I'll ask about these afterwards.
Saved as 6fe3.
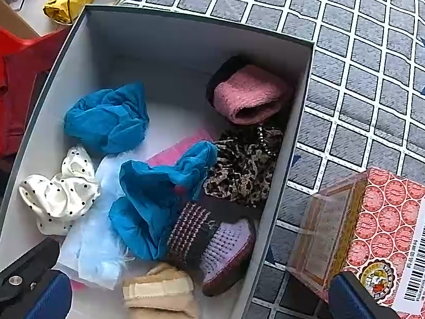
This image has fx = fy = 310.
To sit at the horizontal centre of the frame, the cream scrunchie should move right.
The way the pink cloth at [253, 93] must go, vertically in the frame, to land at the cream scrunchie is down.
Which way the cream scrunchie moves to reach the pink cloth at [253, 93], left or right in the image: right.
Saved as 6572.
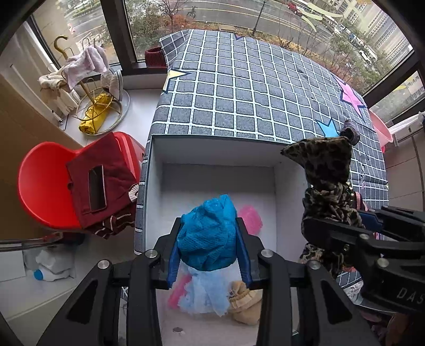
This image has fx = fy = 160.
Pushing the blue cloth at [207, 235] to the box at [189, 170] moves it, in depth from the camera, farther
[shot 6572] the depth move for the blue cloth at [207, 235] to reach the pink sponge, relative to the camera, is farther
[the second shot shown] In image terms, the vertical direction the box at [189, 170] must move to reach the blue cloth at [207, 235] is down.
